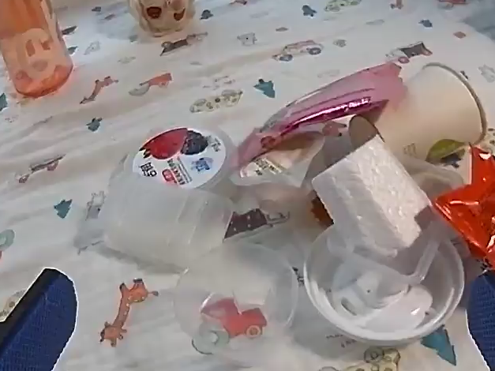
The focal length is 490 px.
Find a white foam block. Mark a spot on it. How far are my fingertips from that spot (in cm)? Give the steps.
Where the fingertips would meet: pixel (271, 264), depth: about 13.1 cm
White foam block: pixel (368, 200), depth: about 26.3 cm
Forward = object depth - fingertip depth = 26.3 - 13.1 = 13.2 cm
Right of the fingertips: about 5.3 cm
Down from the fingertips: about 0.0 cm
Distance = sqrt(forward^2 + right^2 + down^2) = sqrt(13.2^2 + 5.3^2 + 0.0^2) = 14.2 cm
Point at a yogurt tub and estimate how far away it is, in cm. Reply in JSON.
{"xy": [182, 161], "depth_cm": 36.9}
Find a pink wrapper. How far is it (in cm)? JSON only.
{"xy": [332, 102], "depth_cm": 32.6}
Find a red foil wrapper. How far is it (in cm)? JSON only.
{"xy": [494, 216], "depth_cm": 26.6}
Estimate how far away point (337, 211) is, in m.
0.269
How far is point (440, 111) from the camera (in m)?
0.333
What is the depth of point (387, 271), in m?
0.281
